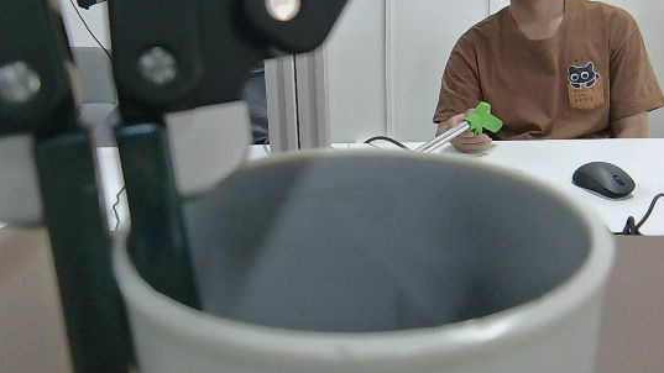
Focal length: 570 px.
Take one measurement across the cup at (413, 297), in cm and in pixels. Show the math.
True size ≈ 7.1 cm
Endpoints: (124, 297), (601, 297)
Size in pixels = 601 − 124 = 477 px
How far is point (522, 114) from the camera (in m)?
1.48
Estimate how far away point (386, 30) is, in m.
2.43
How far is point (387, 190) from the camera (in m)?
0.14
